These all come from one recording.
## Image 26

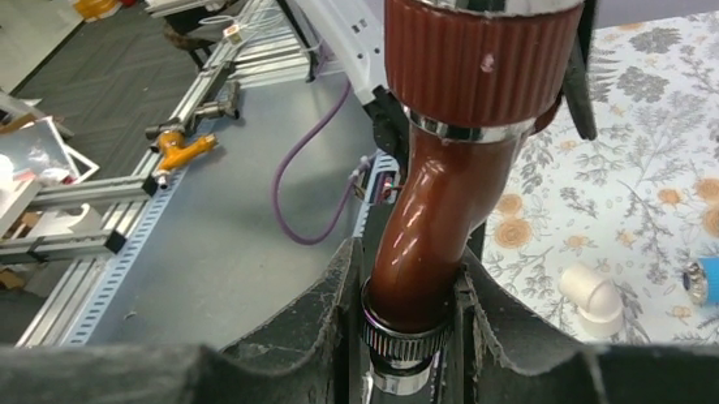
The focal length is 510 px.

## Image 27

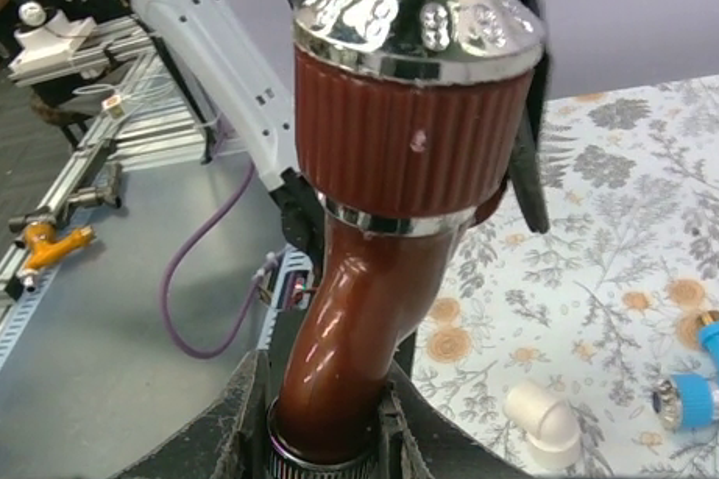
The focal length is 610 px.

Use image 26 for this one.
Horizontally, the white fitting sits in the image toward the right.
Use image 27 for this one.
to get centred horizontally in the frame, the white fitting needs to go left.
